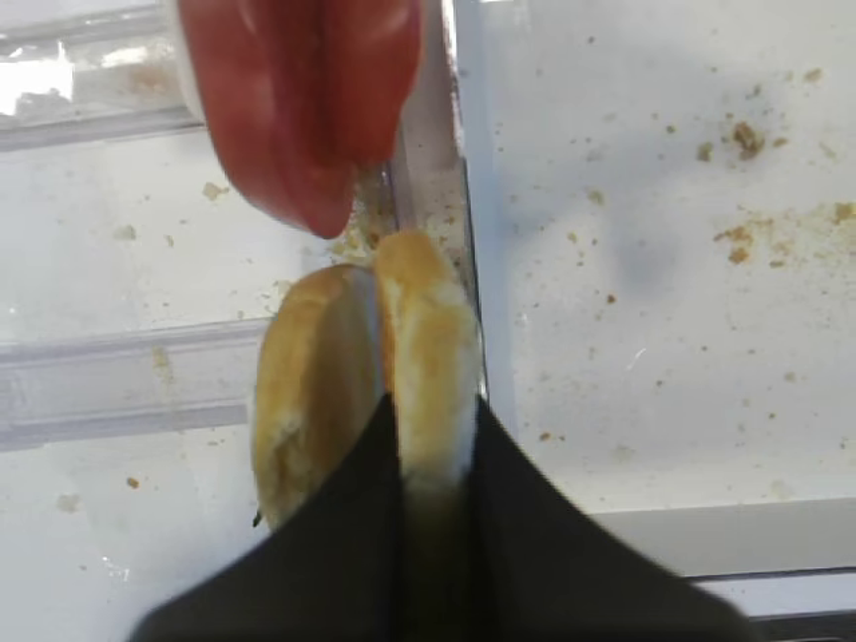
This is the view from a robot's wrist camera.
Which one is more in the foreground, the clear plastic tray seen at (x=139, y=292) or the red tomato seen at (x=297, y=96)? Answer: the red tomato
